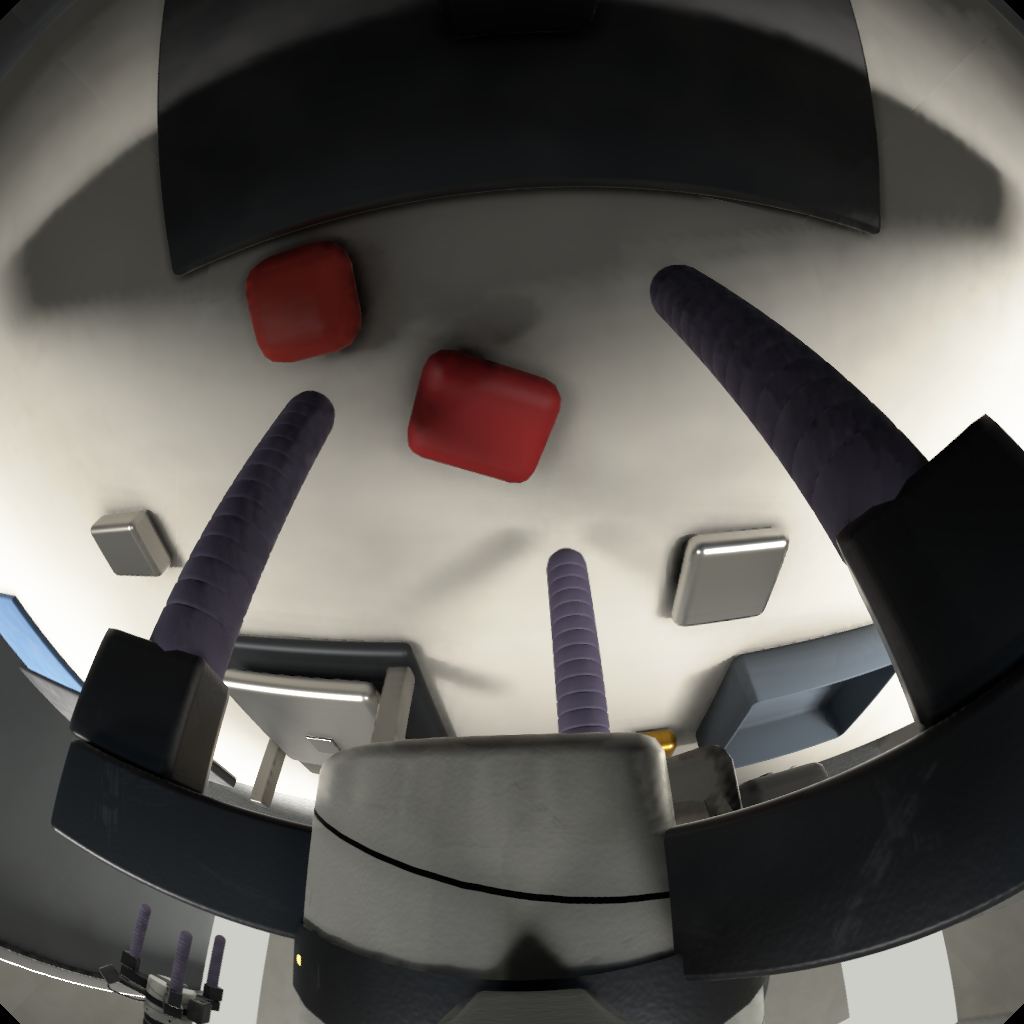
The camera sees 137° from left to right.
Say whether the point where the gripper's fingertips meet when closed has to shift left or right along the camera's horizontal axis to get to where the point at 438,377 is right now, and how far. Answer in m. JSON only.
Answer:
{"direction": "left", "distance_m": 0.027}

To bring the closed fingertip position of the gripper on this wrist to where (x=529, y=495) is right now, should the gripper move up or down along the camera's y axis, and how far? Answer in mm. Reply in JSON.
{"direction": "down", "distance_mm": 20}

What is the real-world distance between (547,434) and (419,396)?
0.166ft

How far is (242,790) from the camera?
9.195 feet

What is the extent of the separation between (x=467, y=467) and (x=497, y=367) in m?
0.041

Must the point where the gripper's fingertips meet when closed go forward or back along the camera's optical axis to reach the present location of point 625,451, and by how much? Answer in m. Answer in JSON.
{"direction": "forward", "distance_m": 0.047}

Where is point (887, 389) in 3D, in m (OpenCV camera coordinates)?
(0.200, -0.065, 0.159)

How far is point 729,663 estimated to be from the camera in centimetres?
27.7

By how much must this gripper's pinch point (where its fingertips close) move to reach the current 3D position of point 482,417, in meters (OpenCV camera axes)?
(-0.012, -0.007, 0.016)

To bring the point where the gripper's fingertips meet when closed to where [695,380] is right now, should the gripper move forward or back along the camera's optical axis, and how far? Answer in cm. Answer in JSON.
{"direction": "forward", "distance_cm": 2.8}

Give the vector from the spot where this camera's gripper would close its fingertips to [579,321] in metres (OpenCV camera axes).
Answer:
(0.025, -0.047, 0.016)

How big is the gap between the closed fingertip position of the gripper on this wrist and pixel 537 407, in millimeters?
19

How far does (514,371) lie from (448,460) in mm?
43

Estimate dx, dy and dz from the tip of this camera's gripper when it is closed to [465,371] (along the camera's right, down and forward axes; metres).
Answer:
(-0.018, -0.023, 0.008)

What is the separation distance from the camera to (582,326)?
155 mm

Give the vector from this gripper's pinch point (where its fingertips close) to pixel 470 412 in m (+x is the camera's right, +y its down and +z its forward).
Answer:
(-0.016, -0.009, 0.015)

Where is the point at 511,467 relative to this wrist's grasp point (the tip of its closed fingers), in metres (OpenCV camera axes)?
(-0.001, 0.010, 0.027)

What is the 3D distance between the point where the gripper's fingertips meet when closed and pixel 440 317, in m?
0.058

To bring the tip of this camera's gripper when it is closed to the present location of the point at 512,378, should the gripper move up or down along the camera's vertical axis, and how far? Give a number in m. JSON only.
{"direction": "up", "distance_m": 0.021}

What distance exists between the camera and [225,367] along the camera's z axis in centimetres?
16.0
